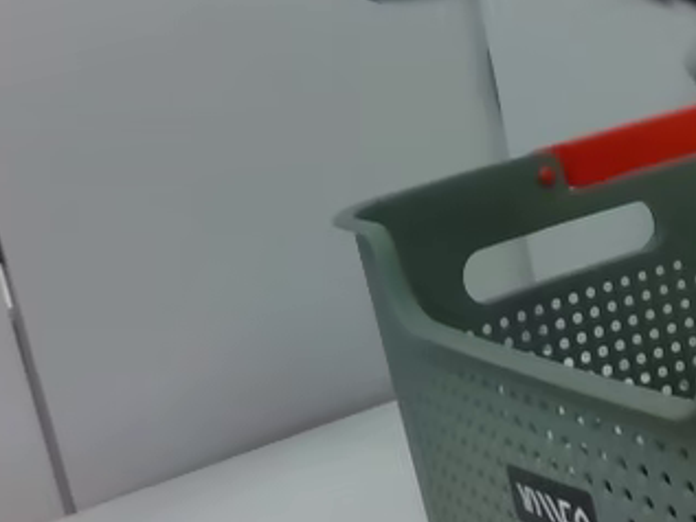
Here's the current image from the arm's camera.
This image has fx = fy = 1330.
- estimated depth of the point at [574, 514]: 45.1cm
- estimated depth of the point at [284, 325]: 93.7cm
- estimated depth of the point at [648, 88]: 81.1cm
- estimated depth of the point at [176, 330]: 91.0cm
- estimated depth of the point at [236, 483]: 88.2cm
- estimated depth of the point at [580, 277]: 66.4cm
